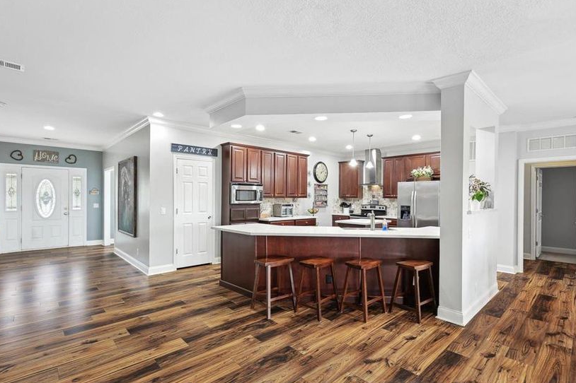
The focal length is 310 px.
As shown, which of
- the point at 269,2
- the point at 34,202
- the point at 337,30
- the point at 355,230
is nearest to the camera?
the point at 269,2

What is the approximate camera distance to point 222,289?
4361 mm

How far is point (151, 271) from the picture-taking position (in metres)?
5.11

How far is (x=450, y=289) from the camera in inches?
132

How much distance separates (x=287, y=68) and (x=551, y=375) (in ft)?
11.0

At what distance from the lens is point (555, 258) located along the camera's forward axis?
675cm

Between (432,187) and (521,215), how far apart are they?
5.06ft

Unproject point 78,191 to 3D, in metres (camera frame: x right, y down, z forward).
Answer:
(-5.34, 0.01, 7.70)

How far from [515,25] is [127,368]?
390 centimetres

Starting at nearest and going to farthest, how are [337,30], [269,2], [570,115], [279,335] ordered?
1. [269,2]
2. [337,30]
3. [279,335]
4. [570,115]

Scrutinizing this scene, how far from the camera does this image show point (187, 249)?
5.60 metres

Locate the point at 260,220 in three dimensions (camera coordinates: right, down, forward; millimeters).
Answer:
(-579, 603, 6303)

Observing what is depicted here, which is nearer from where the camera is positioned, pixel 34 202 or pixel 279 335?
pixel 279 335

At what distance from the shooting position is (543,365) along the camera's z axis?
251cm

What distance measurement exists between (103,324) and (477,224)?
4.31 meters

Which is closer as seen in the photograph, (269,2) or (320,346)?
(269,2)

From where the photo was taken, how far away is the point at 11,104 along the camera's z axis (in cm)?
425

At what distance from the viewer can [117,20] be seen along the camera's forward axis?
2.23 m

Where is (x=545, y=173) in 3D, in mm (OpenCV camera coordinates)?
(6233, -431, 7714)

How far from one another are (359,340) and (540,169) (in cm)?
684

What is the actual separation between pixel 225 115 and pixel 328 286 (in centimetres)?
265

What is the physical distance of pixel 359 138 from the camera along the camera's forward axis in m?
6.62

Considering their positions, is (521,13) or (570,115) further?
(570,115)
